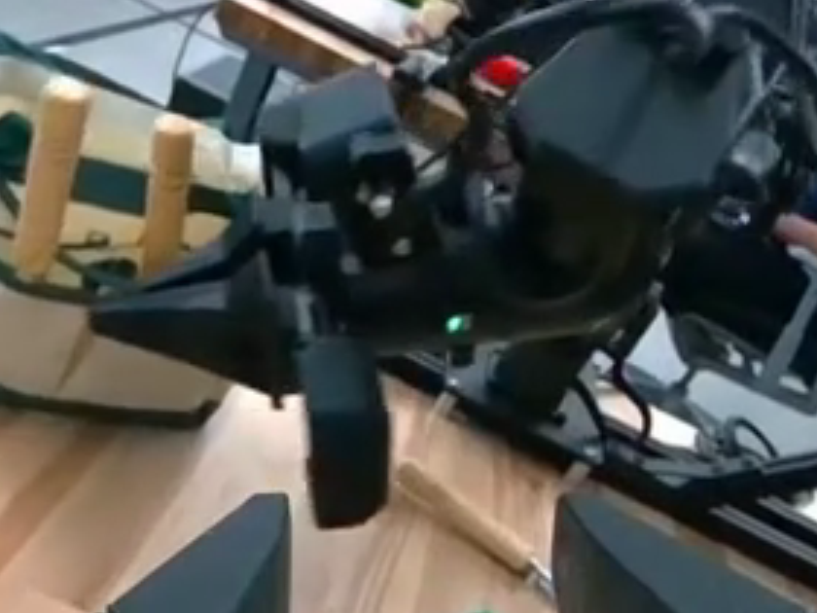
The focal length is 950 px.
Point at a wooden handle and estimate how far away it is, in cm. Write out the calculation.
Pixel: (59, 115)
Opposite edges: (31, 275), (67, 80)
Size in pixels = √((67 - 31)² + (275 - 80)²) = 198 px
Physical size ≈ 8.5 cm
Distance = focal length · physical size / size in pixels = 950 · 8.5 / 198 = 40.8 cm
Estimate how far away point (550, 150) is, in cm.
30.1
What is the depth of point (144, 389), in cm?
49.8
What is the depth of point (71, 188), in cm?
40.4
